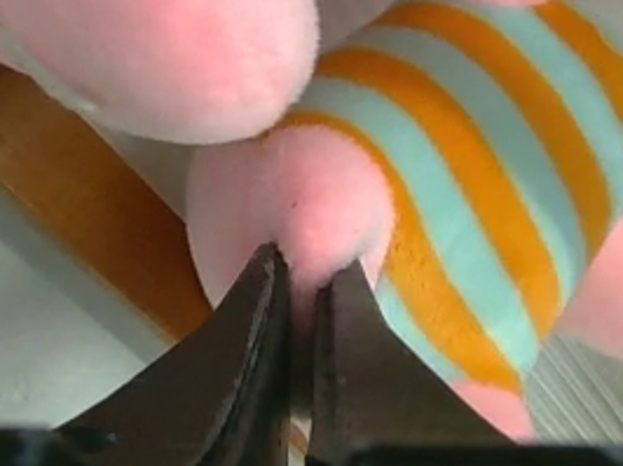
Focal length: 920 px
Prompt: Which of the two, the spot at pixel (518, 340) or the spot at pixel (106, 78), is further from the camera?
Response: spot at pixel (518, 340)

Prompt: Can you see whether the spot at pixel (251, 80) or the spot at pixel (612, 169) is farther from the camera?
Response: spot at pixel (612, 169)

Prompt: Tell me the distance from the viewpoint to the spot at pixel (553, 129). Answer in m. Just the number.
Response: 0.168

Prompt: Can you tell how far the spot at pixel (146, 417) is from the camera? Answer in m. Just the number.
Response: 0.082

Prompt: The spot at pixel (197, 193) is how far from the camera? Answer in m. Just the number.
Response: 0.167

